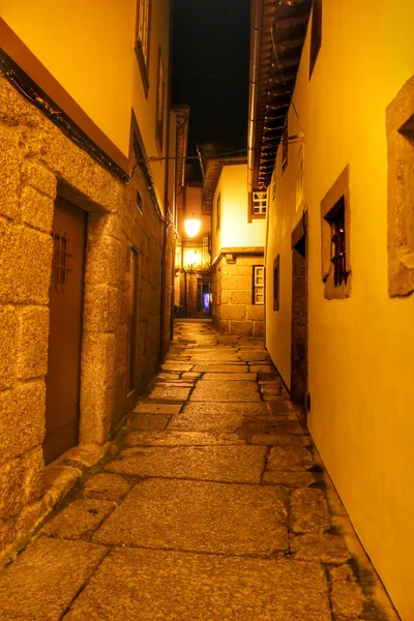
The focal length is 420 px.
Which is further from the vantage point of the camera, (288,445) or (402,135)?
(288,445)

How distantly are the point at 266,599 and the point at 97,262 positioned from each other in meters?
2.89

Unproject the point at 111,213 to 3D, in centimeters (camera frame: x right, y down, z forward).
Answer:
(-89, -90, 392)

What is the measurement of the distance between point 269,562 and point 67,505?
1436 mm

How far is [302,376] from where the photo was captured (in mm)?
5730

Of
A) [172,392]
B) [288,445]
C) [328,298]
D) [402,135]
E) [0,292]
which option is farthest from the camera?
[172,392]

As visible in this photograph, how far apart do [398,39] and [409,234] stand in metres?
0.89

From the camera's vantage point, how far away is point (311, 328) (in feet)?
14.5

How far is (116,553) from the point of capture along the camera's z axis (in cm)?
236

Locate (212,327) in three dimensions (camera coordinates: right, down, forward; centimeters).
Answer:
(23, 70, 1720)

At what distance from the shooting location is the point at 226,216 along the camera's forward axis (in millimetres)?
14344

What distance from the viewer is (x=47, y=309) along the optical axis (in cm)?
273

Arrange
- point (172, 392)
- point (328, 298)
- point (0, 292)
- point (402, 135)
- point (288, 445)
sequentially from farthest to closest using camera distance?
point (172, 392) > point (288, 445) > point (328, 298) > point (0, 292) > point (402, 135)

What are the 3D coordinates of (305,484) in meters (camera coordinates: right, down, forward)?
(0.78, 1.38, 3.33)

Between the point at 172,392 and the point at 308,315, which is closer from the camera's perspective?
the point at 308,315

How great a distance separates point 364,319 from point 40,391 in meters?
2.03

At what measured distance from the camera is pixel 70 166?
9.94 feet

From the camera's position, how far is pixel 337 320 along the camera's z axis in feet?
10.5

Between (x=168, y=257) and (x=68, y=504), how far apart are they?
7075 mm

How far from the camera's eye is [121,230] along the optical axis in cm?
421

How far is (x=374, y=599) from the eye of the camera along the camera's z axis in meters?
1.98

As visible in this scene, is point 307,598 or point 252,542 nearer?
point 307,598

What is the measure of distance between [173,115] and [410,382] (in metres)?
11.0
